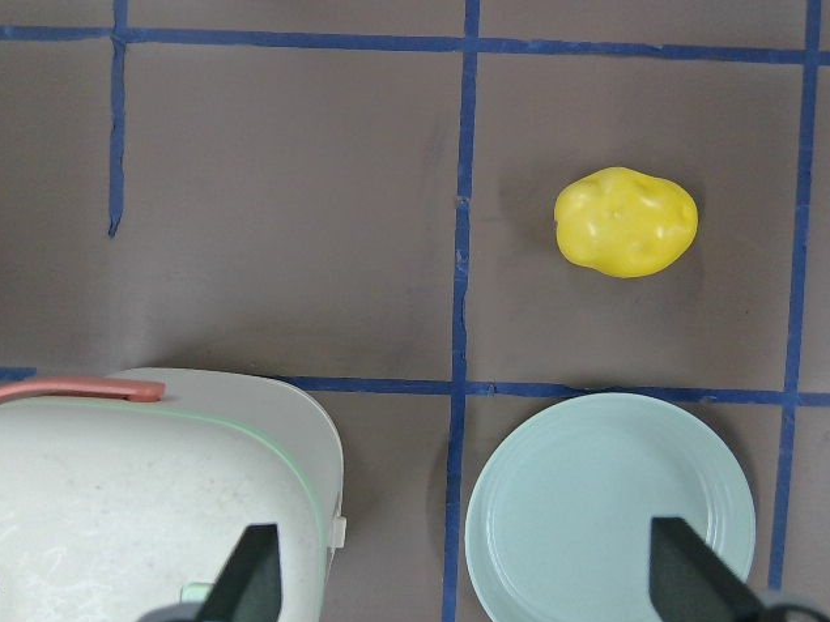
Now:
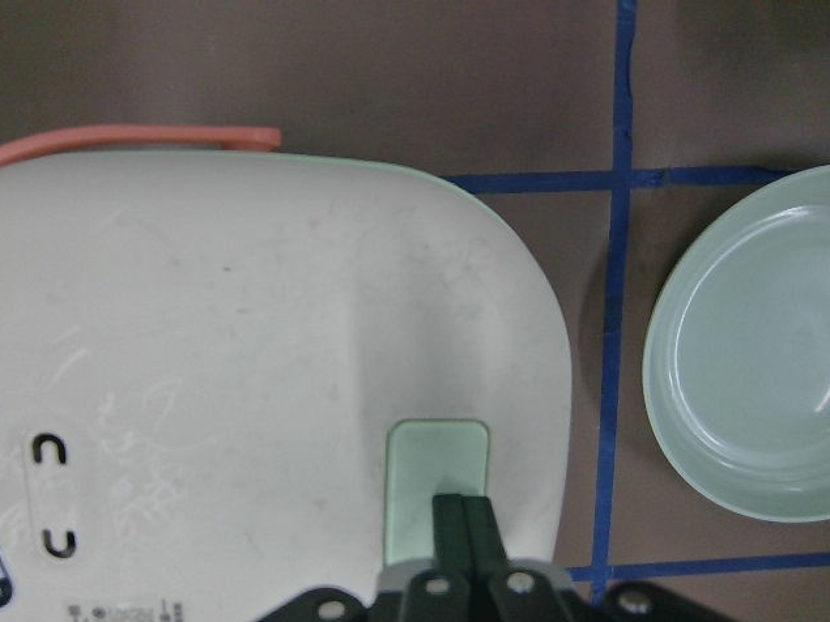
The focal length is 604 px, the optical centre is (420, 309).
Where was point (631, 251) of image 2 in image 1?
[467, 441]
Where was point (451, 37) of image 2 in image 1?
[336, 283]
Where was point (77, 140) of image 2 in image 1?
[41, 389]
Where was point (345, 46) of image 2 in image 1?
[262, 285]
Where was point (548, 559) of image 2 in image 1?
out of view
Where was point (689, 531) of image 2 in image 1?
out of view
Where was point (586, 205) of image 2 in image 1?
[432, 405]
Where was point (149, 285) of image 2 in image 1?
[55, 493]
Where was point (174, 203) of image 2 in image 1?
[76, 447]
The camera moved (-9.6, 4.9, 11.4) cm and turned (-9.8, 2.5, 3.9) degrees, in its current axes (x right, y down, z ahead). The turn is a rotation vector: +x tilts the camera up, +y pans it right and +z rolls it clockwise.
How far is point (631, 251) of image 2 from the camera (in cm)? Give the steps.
Match in image 1: (467, 441)
Lens distortion: small
Corrected for the turn = (467, 441) rotated by (9.8, -2.5, -3.9) degrees = (445, 333)
Parallax in x = 445 - 631 = -186 px
Pixels from centre = 445 - 420 = 25 px
Depth = (focal length × move right - pixels from centre × move ahead) / parallax = (604 × (-9.6) - 25 × 11.4) / (-186) = (-5798.4 - 285) / (-186) = -6083.4 / (-186) = 32.7 cm
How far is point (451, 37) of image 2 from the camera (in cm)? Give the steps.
Match in image 1: (336, 283)
Lens distortion: small
Corrected for the turn = (336, 283) rotated by (9.8, -2.5, -3.9) degrees = (302, 184)
Parallax in x = 302 - 451 = -149 px
Pixels from centre = 302 - 420 = -118 px
Depth = (focal length × move right - pixels from centre × move ahead) / parallax = (604 × (-9.6) - (-118) × 11.4) / (-149) = (-5798.4 - (-1345.2)) / (-149) = -4453.2 / (-149) = 29.9 cm
